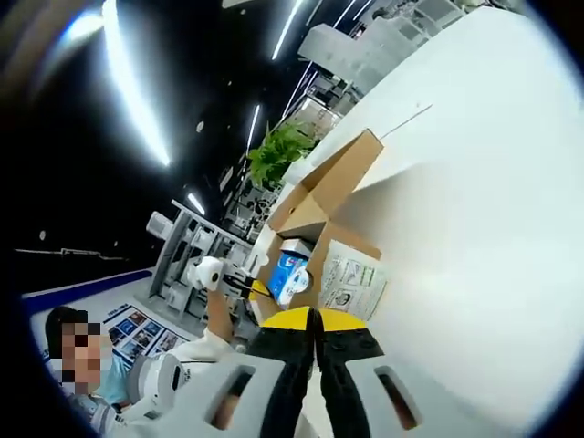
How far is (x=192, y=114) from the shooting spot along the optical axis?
7.416 ft

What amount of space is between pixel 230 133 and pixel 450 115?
4750 millimetres

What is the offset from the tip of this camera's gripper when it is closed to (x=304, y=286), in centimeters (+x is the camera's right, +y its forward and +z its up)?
(-1.7, 12.0, -3.0)

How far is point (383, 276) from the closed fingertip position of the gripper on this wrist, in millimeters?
100

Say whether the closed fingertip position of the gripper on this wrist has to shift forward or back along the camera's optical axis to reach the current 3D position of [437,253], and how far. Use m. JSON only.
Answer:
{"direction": "forward", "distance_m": 0.031}

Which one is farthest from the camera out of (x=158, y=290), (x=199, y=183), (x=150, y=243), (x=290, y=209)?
(x=199, y=183)

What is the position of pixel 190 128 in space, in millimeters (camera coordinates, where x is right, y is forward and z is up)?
(-1953, 2449, 1565)

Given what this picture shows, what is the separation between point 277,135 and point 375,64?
3535 millimetres

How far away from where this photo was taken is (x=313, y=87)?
4.623 m

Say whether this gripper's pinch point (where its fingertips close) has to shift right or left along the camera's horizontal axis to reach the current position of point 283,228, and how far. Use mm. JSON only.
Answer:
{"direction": "left", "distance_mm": 68}

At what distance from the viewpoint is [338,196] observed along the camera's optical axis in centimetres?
21.3

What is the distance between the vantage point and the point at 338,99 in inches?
183.67

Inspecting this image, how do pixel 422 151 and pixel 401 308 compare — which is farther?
pixel 422 151

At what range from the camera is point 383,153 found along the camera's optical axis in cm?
36.7

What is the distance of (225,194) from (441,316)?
18.463 feet

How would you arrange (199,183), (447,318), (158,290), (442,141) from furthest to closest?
(199,183) > (158,290) > (442,141) > (447,318)

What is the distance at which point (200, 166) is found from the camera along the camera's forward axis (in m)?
3.567

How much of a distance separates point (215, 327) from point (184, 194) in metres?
3.919

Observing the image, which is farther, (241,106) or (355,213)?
(241,106)

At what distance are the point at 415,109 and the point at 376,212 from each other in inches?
10.35

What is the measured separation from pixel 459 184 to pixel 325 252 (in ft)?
0.568

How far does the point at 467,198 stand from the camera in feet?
0.480

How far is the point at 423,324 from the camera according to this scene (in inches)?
5.17

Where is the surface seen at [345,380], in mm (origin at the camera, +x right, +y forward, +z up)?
(13, 50, -56)

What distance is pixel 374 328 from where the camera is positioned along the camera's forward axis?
18.0cm

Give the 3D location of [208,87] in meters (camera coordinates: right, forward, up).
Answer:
(-1.564, 2.140, 2.125)
